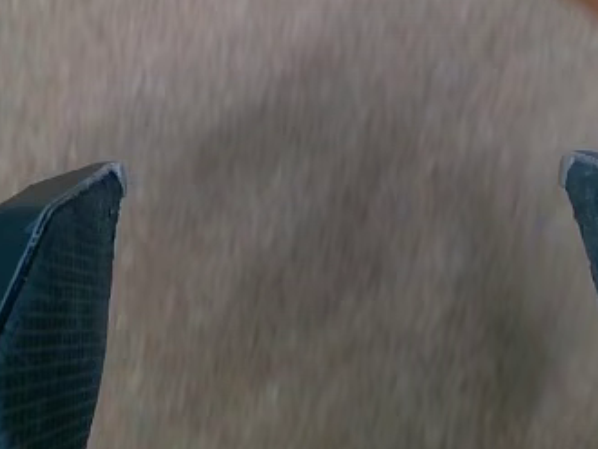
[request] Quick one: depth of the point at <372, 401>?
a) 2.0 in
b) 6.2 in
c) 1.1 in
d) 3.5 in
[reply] b
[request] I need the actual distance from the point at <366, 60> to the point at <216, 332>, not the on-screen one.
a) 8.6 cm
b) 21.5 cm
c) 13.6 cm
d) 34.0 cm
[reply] a
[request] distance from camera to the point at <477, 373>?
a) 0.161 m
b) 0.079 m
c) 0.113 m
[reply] a
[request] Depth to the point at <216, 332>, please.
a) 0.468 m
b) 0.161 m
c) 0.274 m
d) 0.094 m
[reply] b
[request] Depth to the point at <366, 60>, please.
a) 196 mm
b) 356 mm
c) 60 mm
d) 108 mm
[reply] a
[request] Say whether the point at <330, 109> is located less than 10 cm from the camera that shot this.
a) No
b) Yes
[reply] a
